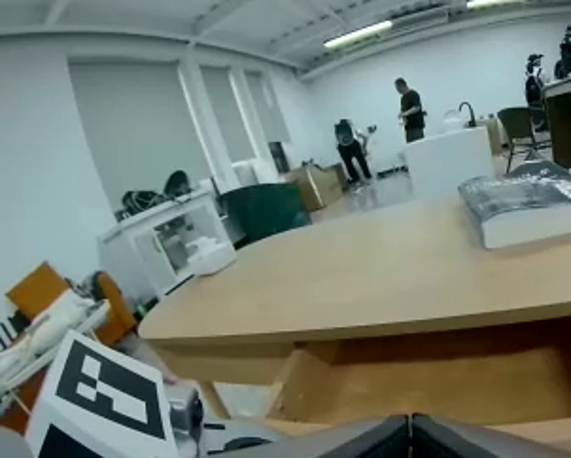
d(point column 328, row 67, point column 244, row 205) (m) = 3.58
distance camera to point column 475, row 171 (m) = 2.05
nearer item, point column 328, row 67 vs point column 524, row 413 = point column 524, row 413
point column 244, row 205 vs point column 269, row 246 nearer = point column 269, row 246
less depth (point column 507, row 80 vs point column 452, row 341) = point column 452, row 341
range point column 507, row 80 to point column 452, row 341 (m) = 5.71
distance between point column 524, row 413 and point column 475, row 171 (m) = 2.43
